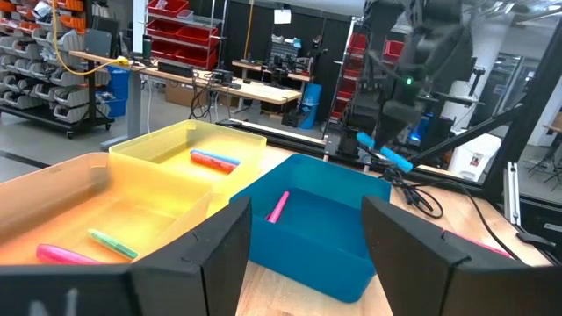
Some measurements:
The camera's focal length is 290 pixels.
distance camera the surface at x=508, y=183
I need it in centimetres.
roughly 65.1 centimetres
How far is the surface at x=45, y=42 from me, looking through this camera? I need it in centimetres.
roughly 237.4 centimetres
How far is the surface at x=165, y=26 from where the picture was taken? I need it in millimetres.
roughly 4808 millimetres
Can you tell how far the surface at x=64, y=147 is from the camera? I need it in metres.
roughly 2.448 metres
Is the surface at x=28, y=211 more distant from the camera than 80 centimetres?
no
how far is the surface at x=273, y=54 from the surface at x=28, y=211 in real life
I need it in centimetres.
roughly 488.5 centimetres
